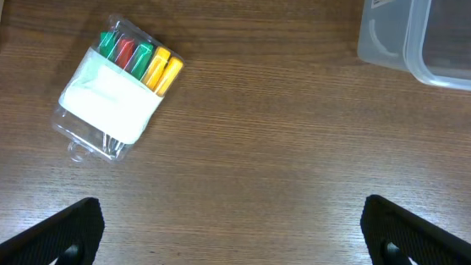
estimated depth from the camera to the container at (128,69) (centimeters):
22.2
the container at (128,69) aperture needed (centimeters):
6.8
